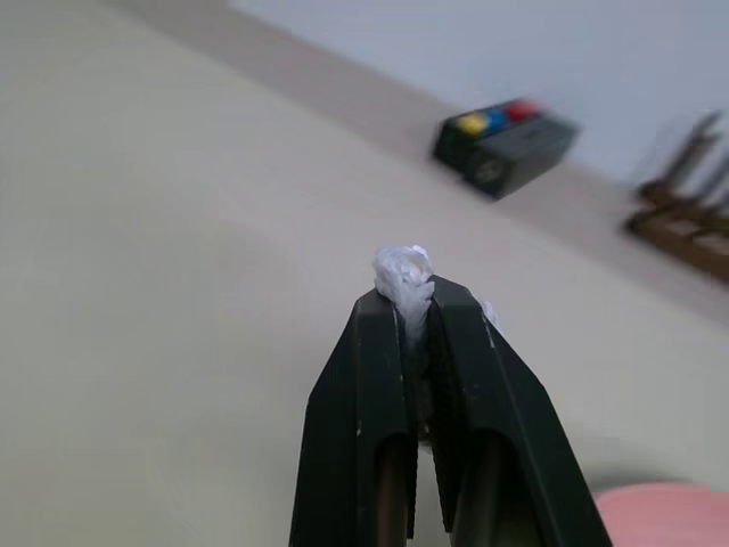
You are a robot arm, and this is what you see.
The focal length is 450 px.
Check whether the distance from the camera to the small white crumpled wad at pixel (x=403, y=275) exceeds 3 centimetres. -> Yes
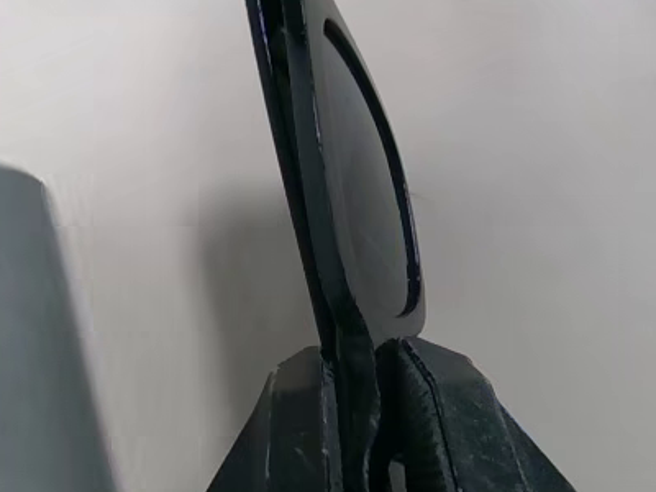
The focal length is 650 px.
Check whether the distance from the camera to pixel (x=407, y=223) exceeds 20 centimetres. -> No
